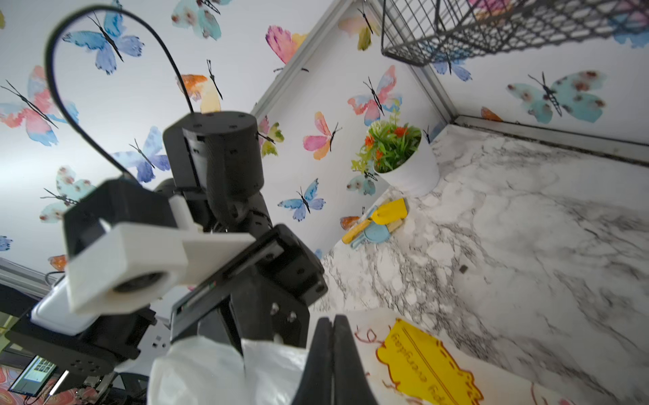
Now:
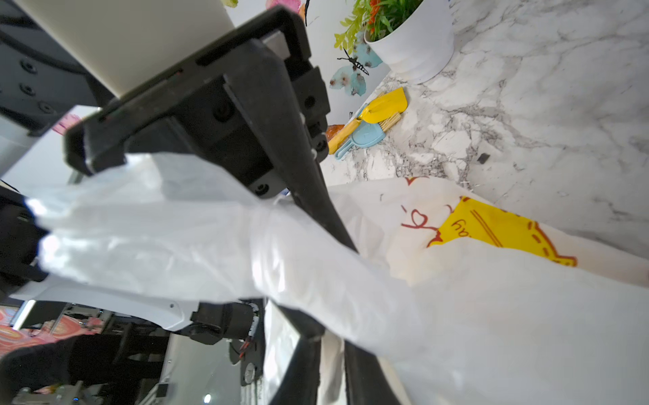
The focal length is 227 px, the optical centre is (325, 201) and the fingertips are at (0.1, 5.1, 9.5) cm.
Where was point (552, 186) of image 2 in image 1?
[510, 299]
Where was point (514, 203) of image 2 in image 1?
[486, 309]
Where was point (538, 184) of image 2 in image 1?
[500, 296]
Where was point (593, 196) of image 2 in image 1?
[536, 311]
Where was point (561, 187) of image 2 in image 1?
[515, 301]
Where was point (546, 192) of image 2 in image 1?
[506, 303]
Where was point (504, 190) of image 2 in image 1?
[479, 297]
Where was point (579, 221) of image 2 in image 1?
[527, 329]
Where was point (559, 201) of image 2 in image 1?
[514, 311]
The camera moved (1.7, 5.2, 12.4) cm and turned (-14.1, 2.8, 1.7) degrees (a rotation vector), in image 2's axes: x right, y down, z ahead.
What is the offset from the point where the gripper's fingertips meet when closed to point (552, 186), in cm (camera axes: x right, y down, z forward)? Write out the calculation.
Same point in image 1: (510, 299)
Lens distortion: small
Without the rotation = (510, 299) rotated by (14.1, -2.8, -1.7) degrees = (483, 231)
Shift in x = 483 − 552 = -69 px
Pixels from centre = 483 − 325 = 158 px
Depth = (focal length × move right − pixels from centre × move ahead) / shift = (227 × 1.7 − 158 × 12.4) / (-69) = (385.9 − 1959.2) / (-69) = -1573.3 / (-69) = 22.8 cm
Right of the camera = (x − centre x) × depth / focal length = (552 − 325) × 22.8 / 227 = 22.8 cm
Down from the camera = (y − centre y) × depth / focal length = (186 − 201) × 22.8 / 227 = -1.5 cm
Offset = (right, down, depth) − fingertips = (22.8, -1.5, 22.8) − (0.1, 5.1, 9.5) = (22.7, -6.6, 13.3) cm
Between the fingers? no
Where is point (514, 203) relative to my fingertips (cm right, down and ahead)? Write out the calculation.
Same point in image 1: (486, 309)
Lens distortion: small
Without the rotation = (486, 309) rotated by (14.1, -2.8, -1.7) degrees = (461, 240)
Shift in x = 461 − 514 = -53 px
Pixels from centre = 461 − 325 = 136 px
Depth = (focal length × move right − pixels from centre × move ahead) / shift = (227 × 1.7 − 136 × 12.4) / (-53) = (385.9 − 1686.4) / (-53) = -1300.5 / (-53) = 24.5 cm
Right of the camera = (x − centre x) × depth / focal length = (514 − 325) × 24.5 / 227 = 20.4 cm
Down from the camera = (y − centre y) × depth / focal length = (203 − 201) × 24.5 / 227 = 0.2 cm
Offset = (right, down, depth) − fingertips = (20.4, 0.2, 24.5) − (0.1, 5.1, 9.5) = (20.3, -4.9, 15.0) cm
Between the fingers? no
